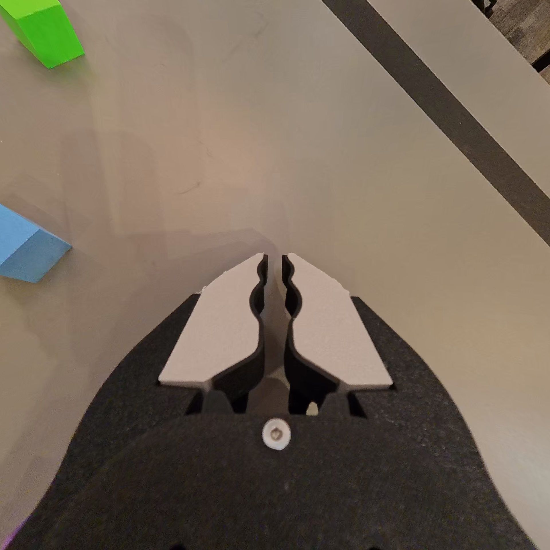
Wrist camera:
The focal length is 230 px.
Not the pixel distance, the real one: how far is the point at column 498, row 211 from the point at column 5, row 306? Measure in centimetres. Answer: 35.7 cm
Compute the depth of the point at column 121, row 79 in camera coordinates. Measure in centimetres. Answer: About 15.2 cm from the camera.
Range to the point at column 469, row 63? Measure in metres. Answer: The point at column 469, row 63 sits about 0.242 m away.
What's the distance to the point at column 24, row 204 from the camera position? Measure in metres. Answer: Depth: 0.126 m.
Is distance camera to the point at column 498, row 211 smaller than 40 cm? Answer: Yes.
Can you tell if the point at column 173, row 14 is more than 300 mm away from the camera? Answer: No.
